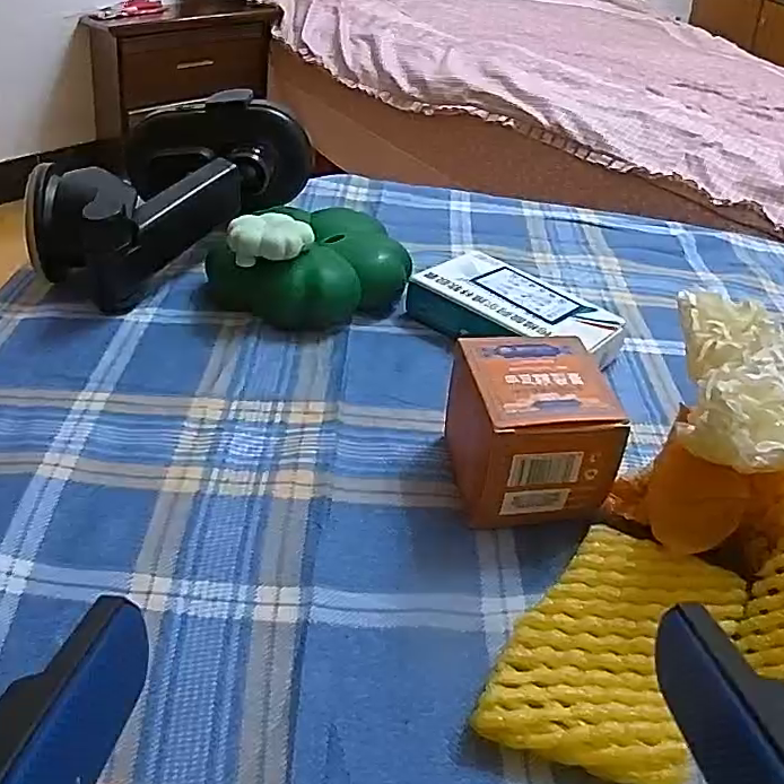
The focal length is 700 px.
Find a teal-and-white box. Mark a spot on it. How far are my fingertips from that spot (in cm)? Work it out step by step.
Where the fingertips would meet: at (404, 596), depth ≈ 13.1 cm
Teal-and-white box: at (514, 305), depth ≈ 29.5 cm
Forward = object depth - fingertip depth = 29.5 - 13.1 = 16.4 cm
Right of the fingertips ≈ 4.7 cm
Down from the fingertips ≈ -8.2 cm
Total distance = sqrt(forward^2 + right^2 + down^2) = sqrt(16.4^2 + 4.7^2 + (-8.2)^2) = 18.9 cm
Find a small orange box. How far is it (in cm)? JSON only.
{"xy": [532, 430], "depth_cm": 19.5}
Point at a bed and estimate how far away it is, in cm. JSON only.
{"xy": [697, 119], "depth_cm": 97.2}
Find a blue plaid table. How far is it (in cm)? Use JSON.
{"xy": [211, 482], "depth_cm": 22.7}
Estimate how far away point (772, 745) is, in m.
0.07
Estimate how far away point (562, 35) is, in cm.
164.8
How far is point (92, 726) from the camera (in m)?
0.09
